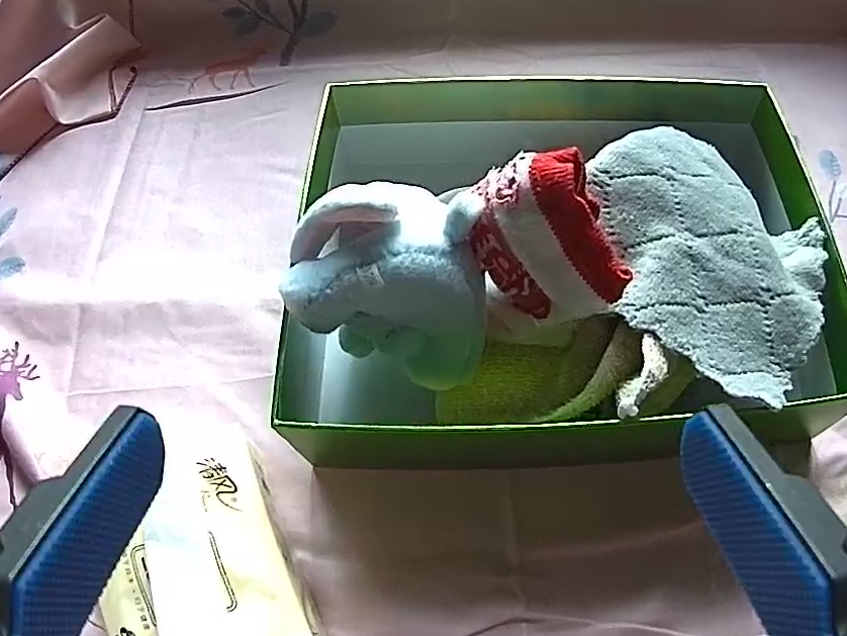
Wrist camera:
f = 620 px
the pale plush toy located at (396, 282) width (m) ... 0.09
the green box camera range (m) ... 0.38
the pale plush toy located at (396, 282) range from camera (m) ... 0.24
